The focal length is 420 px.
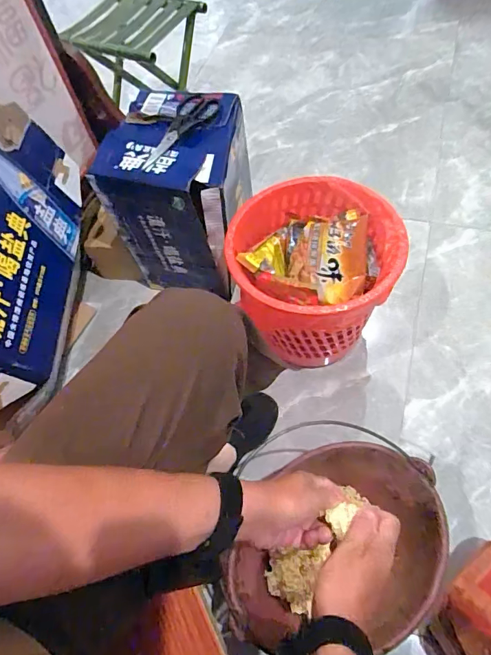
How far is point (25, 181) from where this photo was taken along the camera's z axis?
0.71 metres

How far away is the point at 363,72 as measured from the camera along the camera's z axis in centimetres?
138.3

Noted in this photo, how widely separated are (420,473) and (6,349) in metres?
0.61

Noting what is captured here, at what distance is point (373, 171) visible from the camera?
1117mm

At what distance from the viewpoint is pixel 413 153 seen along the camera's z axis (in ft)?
3.78

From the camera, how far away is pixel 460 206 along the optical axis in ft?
3.34

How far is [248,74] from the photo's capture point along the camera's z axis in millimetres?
1442

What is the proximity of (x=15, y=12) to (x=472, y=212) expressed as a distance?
1011 mm

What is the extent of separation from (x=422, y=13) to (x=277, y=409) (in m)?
1.61

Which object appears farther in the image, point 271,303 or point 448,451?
point 448,451

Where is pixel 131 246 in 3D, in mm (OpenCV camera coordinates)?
(-227, -161, 842)

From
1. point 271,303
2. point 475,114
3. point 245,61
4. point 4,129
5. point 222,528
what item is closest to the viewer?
point 222,528

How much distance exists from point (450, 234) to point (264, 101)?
2.465 ft

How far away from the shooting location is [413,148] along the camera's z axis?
116.4 cm

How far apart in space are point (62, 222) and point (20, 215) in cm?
9.5

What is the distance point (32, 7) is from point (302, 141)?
0.72 metres

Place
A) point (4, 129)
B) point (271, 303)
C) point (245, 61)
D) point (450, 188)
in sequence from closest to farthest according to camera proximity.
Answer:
point (271, 303), point (4, 129), point (450, 188), point (245, 61)

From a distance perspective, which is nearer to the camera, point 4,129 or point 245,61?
point 4,129

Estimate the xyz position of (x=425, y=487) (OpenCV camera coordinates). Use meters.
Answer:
(0.236, 0.210, 0.553)

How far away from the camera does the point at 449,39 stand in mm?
1398

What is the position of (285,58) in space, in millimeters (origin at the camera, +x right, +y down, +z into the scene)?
(138, -925, 1450)

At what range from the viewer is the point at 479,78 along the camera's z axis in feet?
4.33
